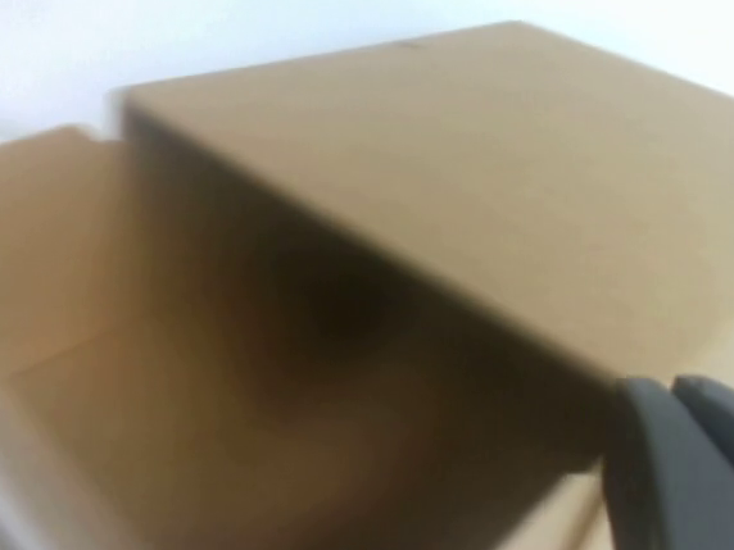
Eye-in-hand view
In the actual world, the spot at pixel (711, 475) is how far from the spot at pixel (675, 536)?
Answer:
1.8 centimeters.
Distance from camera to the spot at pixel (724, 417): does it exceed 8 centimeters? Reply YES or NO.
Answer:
YES.
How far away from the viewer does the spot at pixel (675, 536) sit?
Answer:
6.5 centimeters.
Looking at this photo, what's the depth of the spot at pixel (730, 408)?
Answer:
9.9 centimeters.
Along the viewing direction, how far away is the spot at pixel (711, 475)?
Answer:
8.0 centimeters.
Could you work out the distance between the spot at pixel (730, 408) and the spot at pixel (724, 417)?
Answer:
0.3 centimeters.
